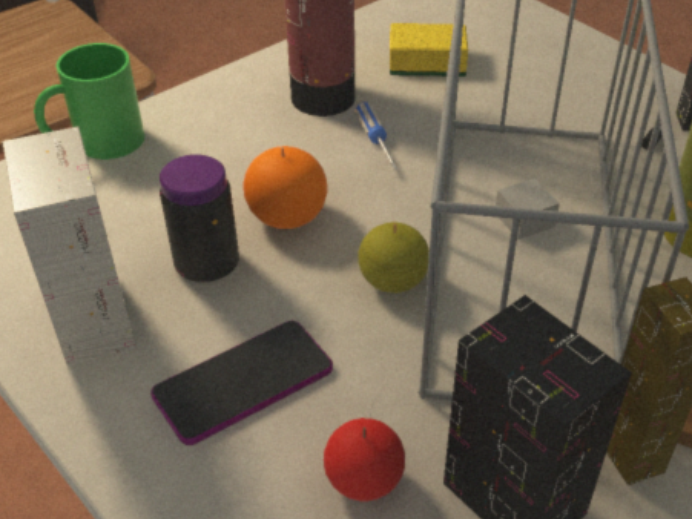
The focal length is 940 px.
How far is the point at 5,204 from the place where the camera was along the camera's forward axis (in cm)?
98.0

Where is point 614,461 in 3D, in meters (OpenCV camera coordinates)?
(0.214, 0.161, 0.732)

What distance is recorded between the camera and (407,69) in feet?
3.75

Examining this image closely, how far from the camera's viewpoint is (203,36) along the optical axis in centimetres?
277.7

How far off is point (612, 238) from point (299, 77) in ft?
1.31

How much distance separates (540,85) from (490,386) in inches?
24.46

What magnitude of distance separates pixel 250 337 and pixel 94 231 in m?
0.18

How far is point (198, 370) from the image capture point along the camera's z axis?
0.80 metres

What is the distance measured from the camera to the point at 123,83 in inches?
38.97

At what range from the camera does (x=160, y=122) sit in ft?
3.56

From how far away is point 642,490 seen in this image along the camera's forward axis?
0.72 m

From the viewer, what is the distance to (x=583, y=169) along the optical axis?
3.321ft

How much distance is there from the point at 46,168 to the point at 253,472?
28.7 centimetres

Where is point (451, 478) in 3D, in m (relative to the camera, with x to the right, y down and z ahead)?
(0.081, 0.168, 0.708)

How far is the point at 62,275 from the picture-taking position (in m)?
0.75

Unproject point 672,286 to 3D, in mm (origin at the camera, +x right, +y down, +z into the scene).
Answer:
(224, 18, 632)
